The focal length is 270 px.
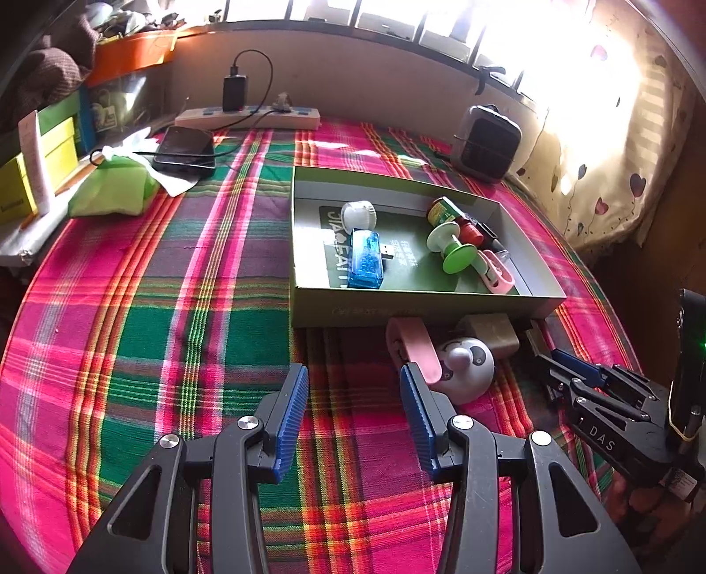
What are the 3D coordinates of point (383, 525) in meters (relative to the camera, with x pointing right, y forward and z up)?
(0.015, 0.098, -0.109)

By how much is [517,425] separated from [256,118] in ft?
1.66

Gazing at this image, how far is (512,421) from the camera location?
0.483 feet

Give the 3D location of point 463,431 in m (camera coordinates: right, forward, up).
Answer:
(0.034, 0.071, -0.040)

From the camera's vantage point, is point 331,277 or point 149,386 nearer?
point 149,386

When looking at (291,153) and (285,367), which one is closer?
(285,367)

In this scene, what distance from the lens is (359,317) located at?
156 millimetres

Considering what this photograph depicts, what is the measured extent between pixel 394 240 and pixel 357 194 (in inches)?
2.38

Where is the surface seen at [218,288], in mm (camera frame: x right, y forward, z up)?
(-88, 162, 8)

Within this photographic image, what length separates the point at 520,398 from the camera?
16.0 cm

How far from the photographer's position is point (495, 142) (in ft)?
1.18

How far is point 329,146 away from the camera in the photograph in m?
0.35

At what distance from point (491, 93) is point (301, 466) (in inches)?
29.32

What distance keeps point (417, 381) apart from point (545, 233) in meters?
0.43

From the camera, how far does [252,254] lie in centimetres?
18.7

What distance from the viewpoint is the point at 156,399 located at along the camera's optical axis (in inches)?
4.33

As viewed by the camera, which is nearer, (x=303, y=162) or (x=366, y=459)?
(x=366, y=459)

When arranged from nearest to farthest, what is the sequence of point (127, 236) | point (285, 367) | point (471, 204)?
1. point (285, 367)
2. point (127, 236)
3. point (471, 204)

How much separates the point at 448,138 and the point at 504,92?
204 millimetres

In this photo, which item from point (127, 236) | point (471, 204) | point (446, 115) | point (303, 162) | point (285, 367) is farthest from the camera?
point (446, 115)

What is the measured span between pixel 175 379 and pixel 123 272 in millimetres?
103

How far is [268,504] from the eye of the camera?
95mm

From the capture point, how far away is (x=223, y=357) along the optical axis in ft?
0.45
